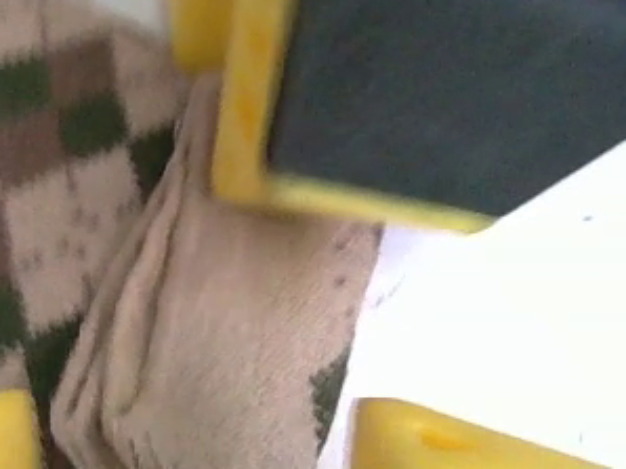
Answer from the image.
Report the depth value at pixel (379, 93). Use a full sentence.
The picture puts pixel (379, 93) at a depth of 9.3 centimetres.
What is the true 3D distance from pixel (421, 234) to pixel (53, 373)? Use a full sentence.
distance from pixel (421, 234) to pixel (53, 373) is roughly 7.5 centimetres
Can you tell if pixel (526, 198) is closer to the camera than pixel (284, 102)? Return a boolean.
false
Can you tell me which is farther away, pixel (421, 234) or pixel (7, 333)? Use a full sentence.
Of pixel (421, 234) and pixel (7, 333), the more remote from the camera is pixel (421, 234).
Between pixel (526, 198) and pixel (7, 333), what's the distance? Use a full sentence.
The vector from pixel (526, 198) to pixel (7, 333) has a length of 7.7 centimetres.
